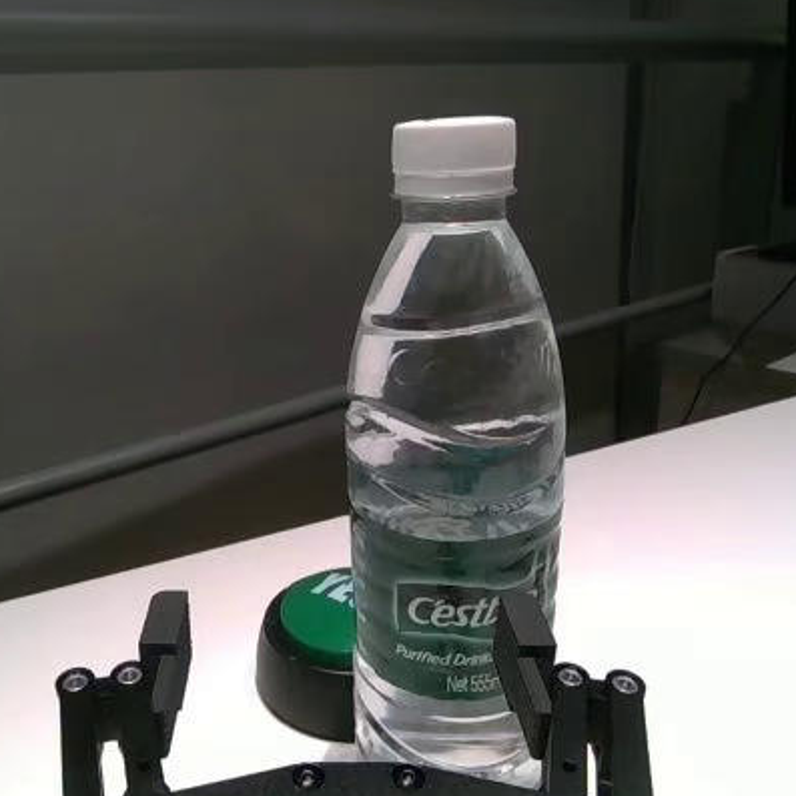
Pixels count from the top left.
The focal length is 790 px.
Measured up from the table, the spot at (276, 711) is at 0.0 cm.
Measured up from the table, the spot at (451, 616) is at 9.7 cm.
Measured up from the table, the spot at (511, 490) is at 13.4 cm.
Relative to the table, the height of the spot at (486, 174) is 21.6 cm.
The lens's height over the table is 23.1 cm.
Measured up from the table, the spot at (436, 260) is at 19.5 cm.
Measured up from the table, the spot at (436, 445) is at 14.8 cm.
